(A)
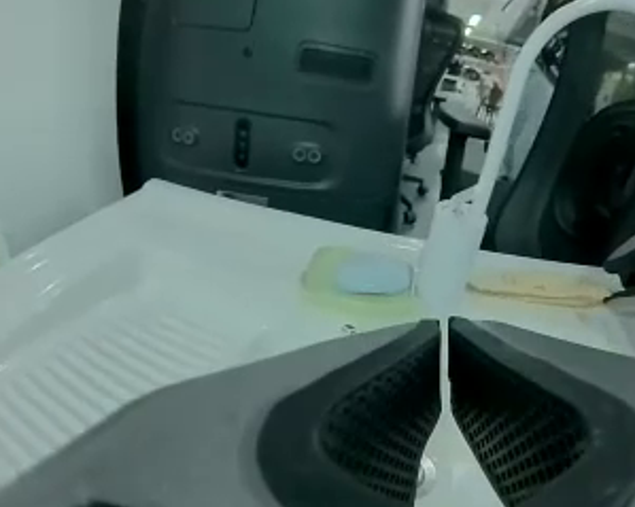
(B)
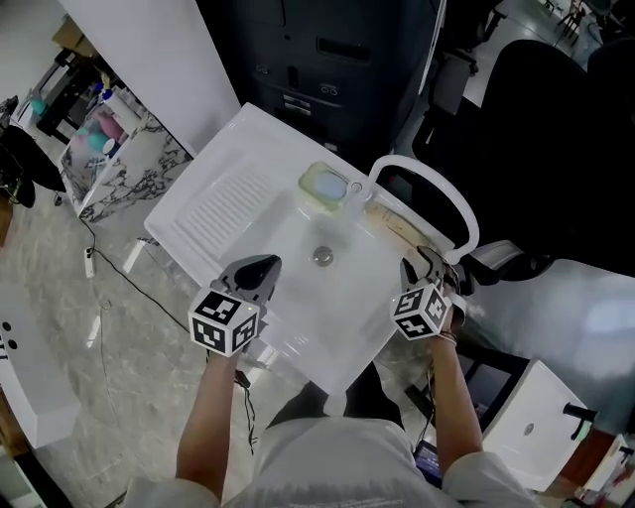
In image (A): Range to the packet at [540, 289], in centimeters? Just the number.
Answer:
33.1
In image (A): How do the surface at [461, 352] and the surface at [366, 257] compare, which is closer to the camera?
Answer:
surface at [461, 352]
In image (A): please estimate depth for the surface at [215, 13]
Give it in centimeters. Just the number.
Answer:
45.2
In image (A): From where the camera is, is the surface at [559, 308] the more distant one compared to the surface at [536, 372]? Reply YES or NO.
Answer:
YES
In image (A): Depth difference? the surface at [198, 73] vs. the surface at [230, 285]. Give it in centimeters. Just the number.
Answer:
12.3
